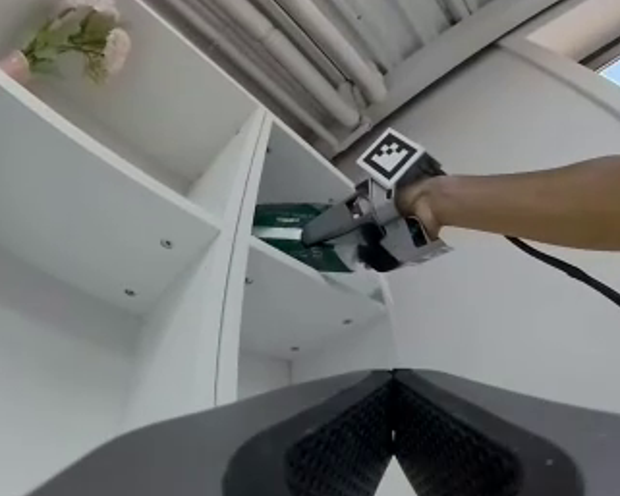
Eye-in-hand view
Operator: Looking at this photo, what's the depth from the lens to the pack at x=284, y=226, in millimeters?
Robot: 398 millimeters.
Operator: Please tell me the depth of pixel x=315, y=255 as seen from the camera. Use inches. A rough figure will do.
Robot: 15 inches.
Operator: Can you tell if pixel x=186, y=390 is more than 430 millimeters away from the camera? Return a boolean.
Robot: False
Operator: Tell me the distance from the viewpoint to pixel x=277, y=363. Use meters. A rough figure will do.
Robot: 0.57 meters.
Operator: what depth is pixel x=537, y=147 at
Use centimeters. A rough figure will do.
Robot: 71 centimeters.
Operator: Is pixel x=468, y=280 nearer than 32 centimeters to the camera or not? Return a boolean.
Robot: False
